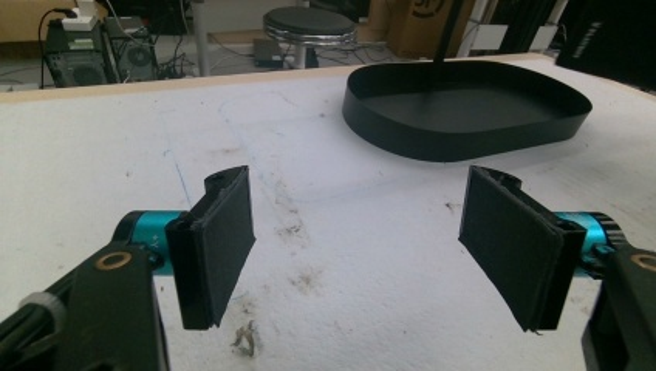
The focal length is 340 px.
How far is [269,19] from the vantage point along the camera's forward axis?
1.072 metres

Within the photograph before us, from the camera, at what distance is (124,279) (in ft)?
0.200

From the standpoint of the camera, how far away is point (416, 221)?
0.768 feet

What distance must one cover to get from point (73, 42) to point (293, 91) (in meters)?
1.226

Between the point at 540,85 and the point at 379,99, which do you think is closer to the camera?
the point at 379,99

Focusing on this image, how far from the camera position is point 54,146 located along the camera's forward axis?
0.254 m

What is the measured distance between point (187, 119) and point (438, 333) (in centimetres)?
26.6

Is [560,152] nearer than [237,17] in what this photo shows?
Yes

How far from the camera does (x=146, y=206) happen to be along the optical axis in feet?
0.711

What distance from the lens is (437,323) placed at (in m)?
0.174

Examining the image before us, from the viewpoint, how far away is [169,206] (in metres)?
0.219

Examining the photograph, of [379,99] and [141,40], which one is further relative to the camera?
[141,40]

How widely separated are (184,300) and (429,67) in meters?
0.406

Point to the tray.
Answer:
[464,132]

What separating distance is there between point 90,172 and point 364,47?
2.711 m

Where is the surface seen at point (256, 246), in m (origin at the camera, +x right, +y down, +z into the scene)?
(-0.043, 0.036, 0.201)

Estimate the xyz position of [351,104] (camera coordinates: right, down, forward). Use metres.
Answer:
(0.022, -0.076, 0.312)

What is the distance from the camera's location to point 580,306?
0.632ft
